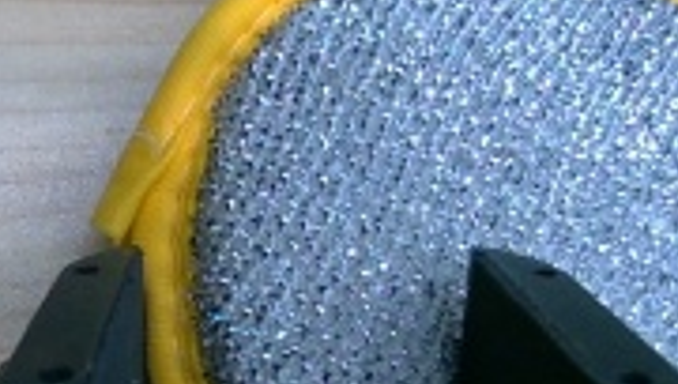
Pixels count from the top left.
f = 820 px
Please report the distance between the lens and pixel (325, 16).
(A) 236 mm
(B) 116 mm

B

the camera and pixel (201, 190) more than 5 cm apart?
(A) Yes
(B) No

A

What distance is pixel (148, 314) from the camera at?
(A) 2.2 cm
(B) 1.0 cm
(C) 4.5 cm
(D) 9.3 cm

D

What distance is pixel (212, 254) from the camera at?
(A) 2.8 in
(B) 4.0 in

B

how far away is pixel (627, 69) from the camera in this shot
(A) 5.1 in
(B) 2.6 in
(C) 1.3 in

A

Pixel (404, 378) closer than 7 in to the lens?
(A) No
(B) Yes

B

